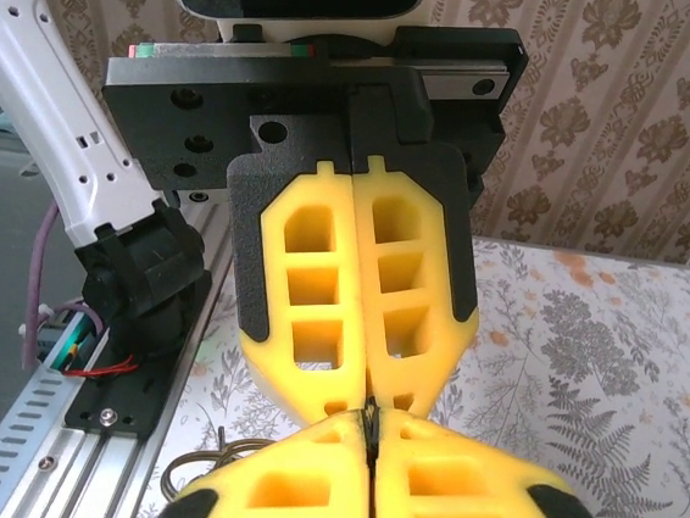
**Question:** How far into the scene is the point at x=7, y=38, counting from the camera?
**Answer:** approx. 0.324m

**Question:** Give me the range from the camera to the point at x=677, y=321.
**Answer:** approx. 0.583m

**Question:** For this image, determine the depth of the point at x=574, y=191.
**Answer:** approx. 0.696m

**Question:** Is the gap between the camera and the point at x=282, y=21 smaller than 0.2m?
**Answer:** yes

**Question:** Tell me the distance from the camera to the point at x=282, y=295.
**Answer:** approx. 0.096m

**Question:** Depth reading at the point at x=273, y=347?
**Answer:** approx. 0.095m

